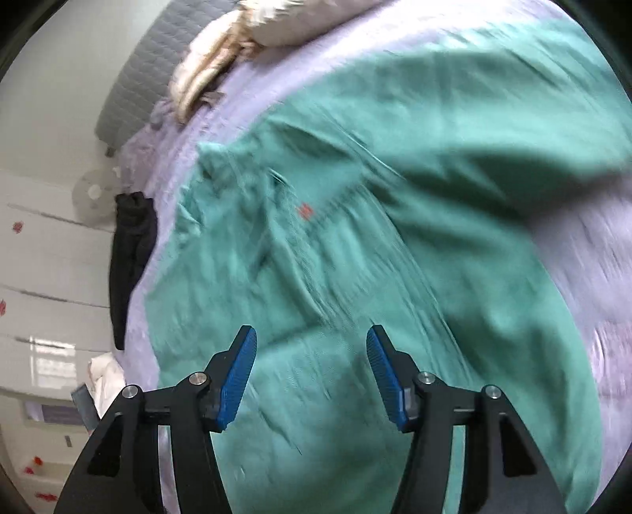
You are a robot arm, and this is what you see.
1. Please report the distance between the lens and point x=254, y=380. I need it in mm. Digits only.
193
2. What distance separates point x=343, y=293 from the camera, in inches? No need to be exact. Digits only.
6
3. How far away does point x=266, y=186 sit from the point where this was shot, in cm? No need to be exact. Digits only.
22
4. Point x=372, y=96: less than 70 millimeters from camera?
no
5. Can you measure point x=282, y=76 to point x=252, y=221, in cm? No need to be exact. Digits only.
25
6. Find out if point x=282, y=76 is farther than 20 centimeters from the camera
yes
